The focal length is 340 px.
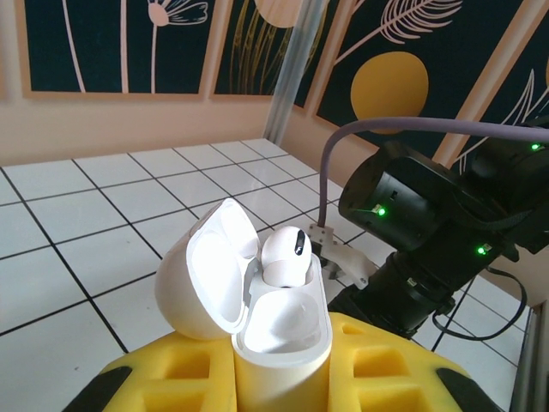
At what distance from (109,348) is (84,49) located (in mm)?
442

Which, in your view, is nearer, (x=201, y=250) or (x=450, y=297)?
(x=201, y=250)

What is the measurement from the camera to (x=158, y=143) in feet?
2.320

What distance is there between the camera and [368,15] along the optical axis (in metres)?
0.743

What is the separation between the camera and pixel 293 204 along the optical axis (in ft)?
2.208

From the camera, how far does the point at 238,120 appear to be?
0.854m

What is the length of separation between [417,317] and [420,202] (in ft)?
0.345

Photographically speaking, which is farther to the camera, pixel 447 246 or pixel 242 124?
pixel 242 124

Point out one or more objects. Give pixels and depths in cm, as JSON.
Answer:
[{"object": "case", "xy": [287, 354], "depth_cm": 6.7}]

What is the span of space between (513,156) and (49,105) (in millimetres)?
599

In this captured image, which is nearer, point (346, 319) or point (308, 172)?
point (346, 319)

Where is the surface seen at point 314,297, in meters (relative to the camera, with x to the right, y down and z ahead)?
(0.011, 0.023, 0.086)

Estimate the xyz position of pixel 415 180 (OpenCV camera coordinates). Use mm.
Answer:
(101, -19, 240)

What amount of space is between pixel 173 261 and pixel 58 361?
0.319 meters

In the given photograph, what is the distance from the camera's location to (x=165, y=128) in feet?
2.302

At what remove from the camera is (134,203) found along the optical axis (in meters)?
0.526

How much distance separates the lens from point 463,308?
1.801ft

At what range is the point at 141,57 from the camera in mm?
586
